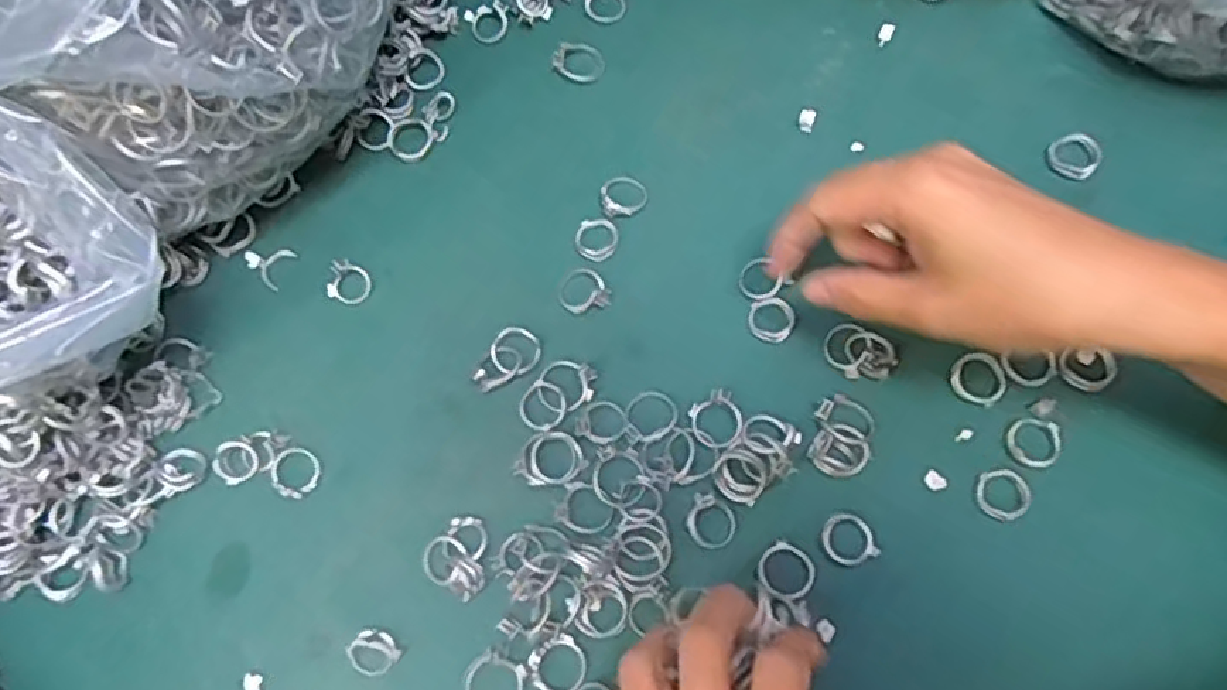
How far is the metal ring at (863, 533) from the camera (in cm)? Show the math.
Edges: (836, 513), (858, 565)
True span ~ 2.2 cm
Apparent span = sqrt((858 - 836)**2 + (565 - 513)**2) = 56 px
Focal length ~ 840 px
Depth = focal length * true span / apparent span = 840 * 2.2 / 56 = 33.0 cm
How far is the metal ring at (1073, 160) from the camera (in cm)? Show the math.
Edges: (1044, 157), (1102, 157)
True span ~ 2.7 cm
Apparent span = 1102 - 1044 = 58 px
Depth = focal length * true span / apparent span = 840 * 2.7 / 58 = 39.1 cm
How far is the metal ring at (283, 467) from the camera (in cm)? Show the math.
Edges: (268, 472), (322, 472)
True span ~ 2.3 cm
Apparent span = 322 - 268 = 54 px
Depth = focal length * true span / apparent span = 840 * 2.3 / 54 = 35.8 cm
